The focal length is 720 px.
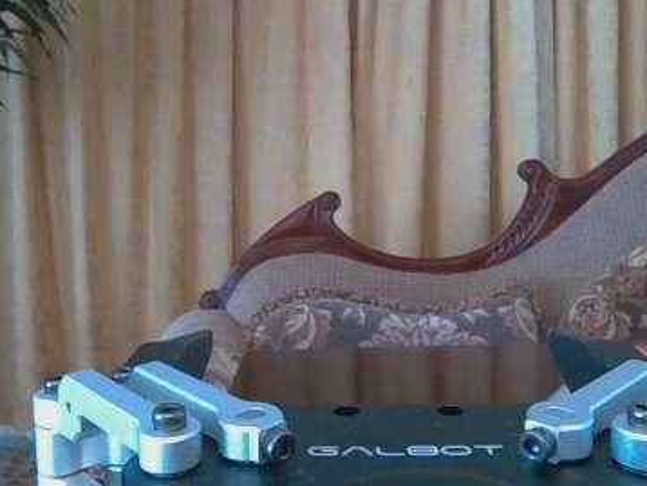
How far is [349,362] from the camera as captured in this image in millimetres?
716

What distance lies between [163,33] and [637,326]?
1.711 metres

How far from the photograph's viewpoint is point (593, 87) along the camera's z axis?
2419 mm

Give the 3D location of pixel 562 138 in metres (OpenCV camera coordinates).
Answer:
(0.840, -0.368, 2.448)

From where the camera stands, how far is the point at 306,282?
183.2 cm

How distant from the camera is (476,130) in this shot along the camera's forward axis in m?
2.400

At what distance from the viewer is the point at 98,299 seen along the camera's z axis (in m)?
2.450

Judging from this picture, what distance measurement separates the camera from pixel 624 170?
191.0 cm

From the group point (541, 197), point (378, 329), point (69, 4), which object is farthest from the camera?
point (69, 4)

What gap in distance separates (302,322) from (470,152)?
106.0 centimetres

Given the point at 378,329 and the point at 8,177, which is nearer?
the point at 378,329

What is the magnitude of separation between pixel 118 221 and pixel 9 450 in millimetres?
860

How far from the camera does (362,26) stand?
2373 millimetres

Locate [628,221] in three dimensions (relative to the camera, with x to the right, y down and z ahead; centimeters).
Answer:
(80.9, -5.8, 186.5)

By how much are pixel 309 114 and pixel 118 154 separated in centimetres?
66.3

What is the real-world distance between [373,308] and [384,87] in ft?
3.280

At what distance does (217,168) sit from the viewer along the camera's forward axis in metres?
2.424

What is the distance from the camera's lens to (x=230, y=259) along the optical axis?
2443 mm

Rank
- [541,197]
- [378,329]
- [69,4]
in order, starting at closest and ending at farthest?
[378,329]
[541,197]
[69,4]

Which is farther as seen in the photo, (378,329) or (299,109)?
(299,109)

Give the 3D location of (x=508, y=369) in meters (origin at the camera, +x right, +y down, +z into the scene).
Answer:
(0.172, 0.117, 0.668)

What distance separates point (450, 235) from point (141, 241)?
1.065 m

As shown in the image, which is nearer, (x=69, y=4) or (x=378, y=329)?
(x=378, y=329)
